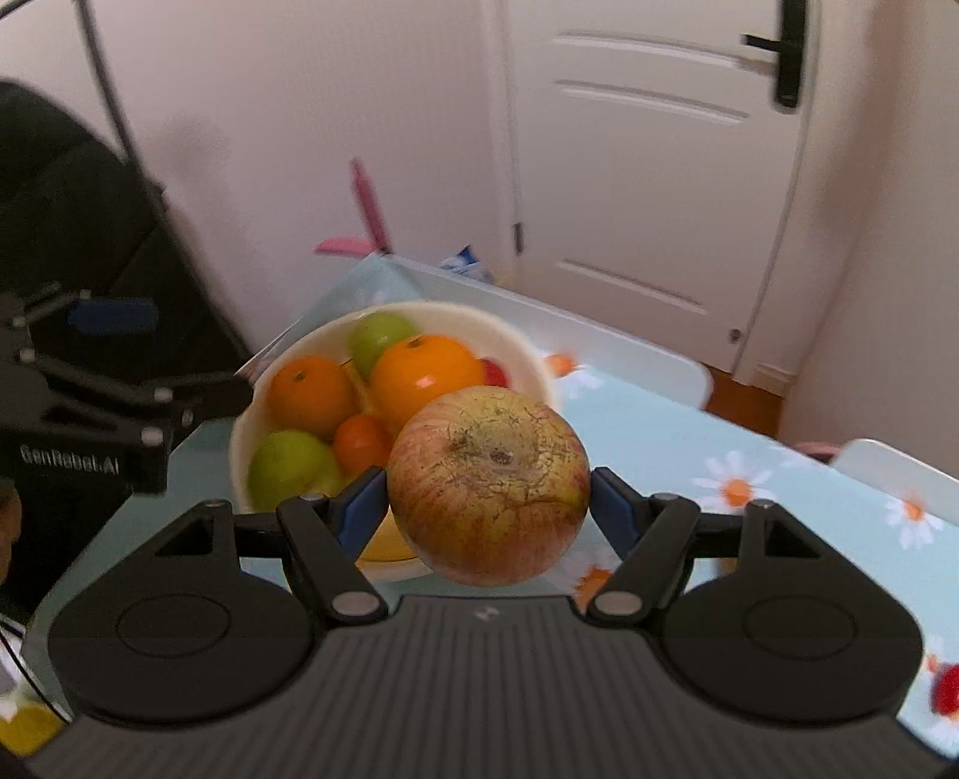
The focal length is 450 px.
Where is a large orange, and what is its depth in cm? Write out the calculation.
Position in the image: (418, 369)
Endpoints: (374, 400), (467, 348)
Apparent span = sqrt((467 - 374)**2 + (400 - 348)**2) = 107 px
True span ~ 5.8 cm
Distance = focal length * true span / apparent span = 450 * 5.8 / 107 = 24.4 cm
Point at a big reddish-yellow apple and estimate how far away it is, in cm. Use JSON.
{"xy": [487, 471], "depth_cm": 11.6}
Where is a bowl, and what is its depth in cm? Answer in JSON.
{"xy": [487, 336], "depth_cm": 29.7}
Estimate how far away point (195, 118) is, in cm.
50.4
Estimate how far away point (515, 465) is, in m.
0.12
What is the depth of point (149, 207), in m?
0.43
